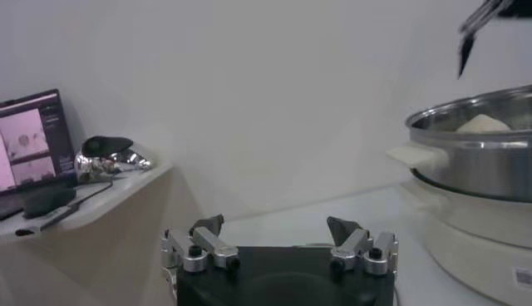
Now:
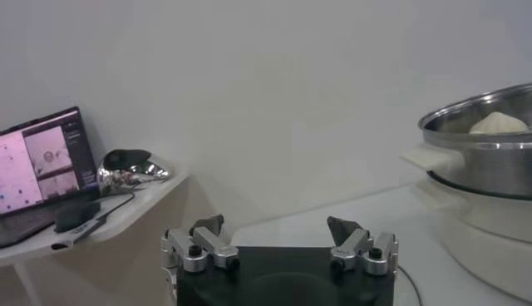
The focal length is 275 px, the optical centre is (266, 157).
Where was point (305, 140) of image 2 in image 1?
[292, 136]
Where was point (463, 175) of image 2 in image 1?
[446, 174]
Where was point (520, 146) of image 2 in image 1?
[504, 146]
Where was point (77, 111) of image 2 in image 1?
[57, 93]
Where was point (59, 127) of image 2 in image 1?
[36, 110]
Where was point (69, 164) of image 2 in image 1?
[45, 149]
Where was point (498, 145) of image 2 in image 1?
[482, 144]
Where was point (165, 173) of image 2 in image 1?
[147, 163]
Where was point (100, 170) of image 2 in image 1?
[79, 157]
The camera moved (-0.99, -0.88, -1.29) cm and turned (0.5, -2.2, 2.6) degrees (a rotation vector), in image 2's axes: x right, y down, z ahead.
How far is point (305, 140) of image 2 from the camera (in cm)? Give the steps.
Match in image 1: (292, 136)
Lens distortion: small
Corrected for the turn = (292, 136) rotated by (-0.5, 2.2, -2.6) degrees = (302, 137)
Shift in x = 302 - 305 = -3 px, too small to triangulate
Estimated depth ≈ 71.6 cm
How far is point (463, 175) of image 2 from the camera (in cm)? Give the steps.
Match in image 1: (446, 174)
Lens distortion: small
Corrected for the turn = (446, 174) rotated by (-0.5, 2.2, -2.6) degrees = (462, 168)
Shift in y = 168 - 175 = -7 px, too small to triangulate
Estimated depth ≈ 32.9 cm
